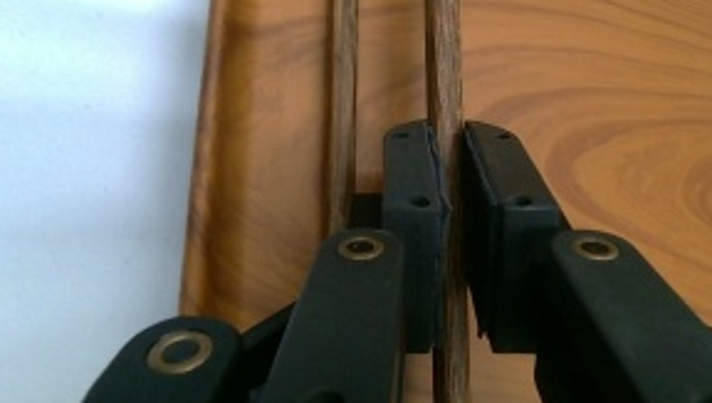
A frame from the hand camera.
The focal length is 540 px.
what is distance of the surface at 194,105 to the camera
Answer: 4.3 inches
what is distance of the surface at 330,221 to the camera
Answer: 4.1 inches
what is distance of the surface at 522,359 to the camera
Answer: 4.4 inches
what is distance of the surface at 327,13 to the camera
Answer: 4.7 inches
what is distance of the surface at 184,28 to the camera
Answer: 4.4 inches
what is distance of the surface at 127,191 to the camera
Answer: 4.0 inches
